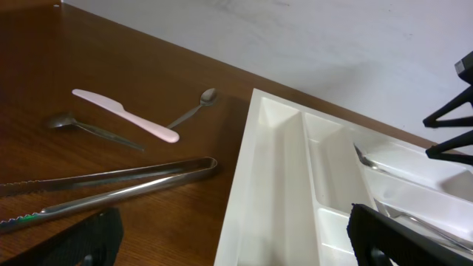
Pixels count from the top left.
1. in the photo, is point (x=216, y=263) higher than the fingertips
no
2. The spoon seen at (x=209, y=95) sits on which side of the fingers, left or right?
left
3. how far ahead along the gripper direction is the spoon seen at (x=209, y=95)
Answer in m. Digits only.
0.376
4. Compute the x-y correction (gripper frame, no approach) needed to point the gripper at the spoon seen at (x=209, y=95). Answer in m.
0.054 left; 0.066 down
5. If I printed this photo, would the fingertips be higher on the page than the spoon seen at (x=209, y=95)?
no
